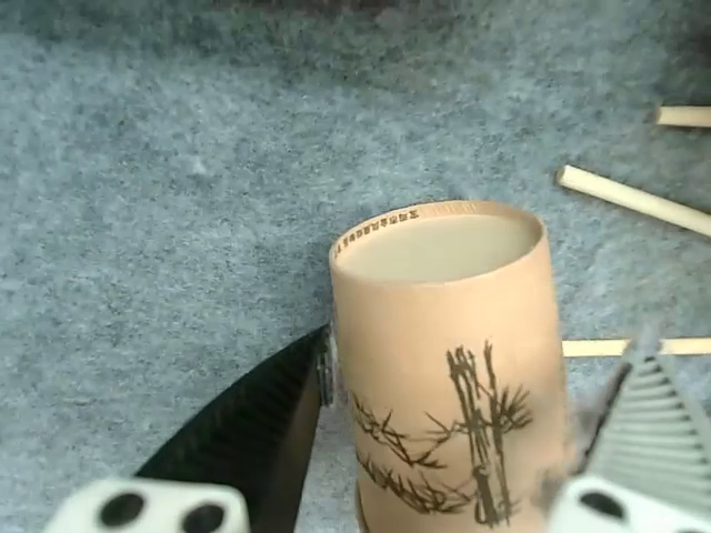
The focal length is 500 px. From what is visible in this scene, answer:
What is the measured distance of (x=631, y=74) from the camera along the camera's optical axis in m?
0.130

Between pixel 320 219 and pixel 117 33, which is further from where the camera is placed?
pixel 320 219

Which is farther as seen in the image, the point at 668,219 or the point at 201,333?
the point at 201,333

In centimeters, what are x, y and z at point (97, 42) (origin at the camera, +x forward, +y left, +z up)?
(12.2, 6.3, 5.4)

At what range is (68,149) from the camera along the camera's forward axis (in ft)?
0.447

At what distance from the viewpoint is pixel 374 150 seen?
13.9 cm

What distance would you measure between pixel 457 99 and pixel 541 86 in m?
0.022

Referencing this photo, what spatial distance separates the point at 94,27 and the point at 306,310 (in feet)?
0.320

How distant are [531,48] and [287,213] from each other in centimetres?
7.8

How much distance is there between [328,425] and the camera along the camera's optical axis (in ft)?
0.653

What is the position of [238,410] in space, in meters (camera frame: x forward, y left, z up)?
(0.100, 0.023, -0.029)

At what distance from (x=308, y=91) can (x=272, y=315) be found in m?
0.075

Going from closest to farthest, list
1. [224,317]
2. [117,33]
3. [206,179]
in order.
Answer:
1. [117,33]
2. [206,179]
3. [224,317]

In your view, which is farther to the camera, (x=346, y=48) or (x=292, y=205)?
(x=292, y=205)

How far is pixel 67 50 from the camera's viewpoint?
12.3 cm

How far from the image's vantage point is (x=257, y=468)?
8.6 cm

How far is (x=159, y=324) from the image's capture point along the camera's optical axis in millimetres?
169

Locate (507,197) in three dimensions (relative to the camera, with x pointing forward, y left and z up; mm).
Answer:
(148, -45, 20)

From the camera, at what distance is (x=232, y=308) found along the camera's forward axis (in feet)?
0.546

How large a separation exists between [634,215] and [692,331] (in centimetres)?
5.7

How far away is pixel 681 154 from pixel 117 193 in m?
0.161

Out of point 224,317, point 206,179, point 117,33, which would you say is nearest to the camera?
point 117,33

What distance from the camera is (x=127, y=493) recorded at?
0.074m
